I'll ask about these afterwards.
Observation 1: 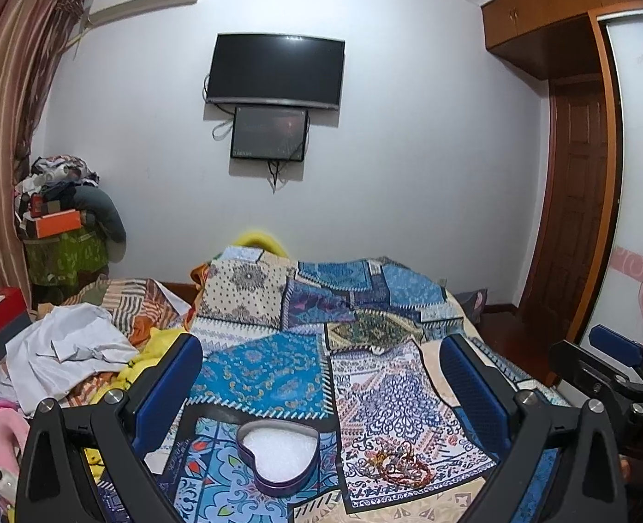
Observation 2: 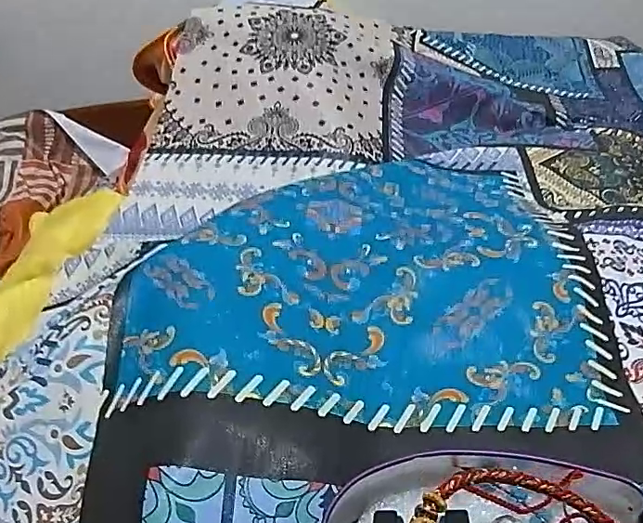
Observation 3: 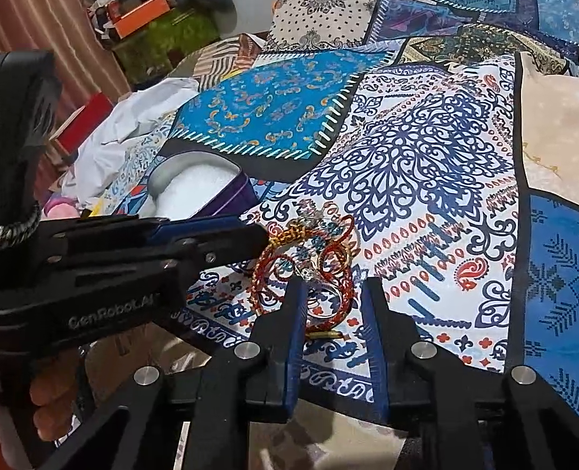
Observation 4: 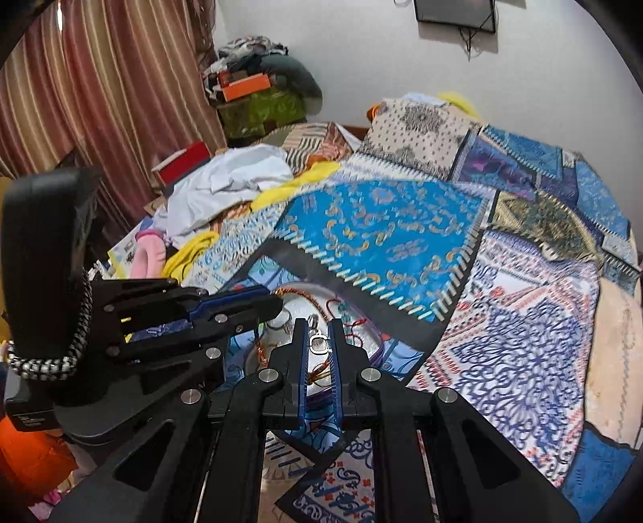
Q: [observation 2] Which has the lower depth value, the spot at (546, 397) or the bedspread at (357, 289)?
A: the spot at (546, 397)
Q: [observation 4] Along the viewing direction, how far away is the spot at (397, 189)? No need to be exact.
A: 32 centimetres
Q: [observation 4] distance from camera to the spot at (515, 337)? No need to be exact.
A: 13 centimetres
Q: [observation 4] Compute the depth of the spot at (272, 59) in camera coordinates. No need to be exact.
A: 109 centimetres
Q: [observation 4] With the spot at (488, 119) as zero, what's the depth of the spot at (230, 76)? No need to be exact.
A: 25 centimetres
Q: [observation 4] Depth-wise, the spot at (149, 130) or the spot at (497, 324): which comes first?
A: the spot at (497, 324)
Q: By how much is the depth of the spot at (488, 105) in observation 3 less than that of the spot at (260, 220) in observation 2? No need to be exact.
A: 10 centimetres
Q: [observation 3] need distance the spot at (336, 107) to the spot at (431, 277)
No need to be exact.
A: 21 centimetres
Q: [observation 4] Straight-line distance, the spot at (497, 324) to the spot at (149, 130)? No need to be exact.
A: 189 centimetres
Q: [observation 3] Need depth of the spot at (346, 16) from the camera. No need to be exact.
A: 52 centimetres
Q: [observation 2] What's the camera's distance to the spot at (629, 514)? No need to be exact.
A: 14 centimetres
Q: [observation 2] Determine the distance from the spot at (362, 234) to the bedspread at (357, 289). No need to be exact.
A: 4 centimetres
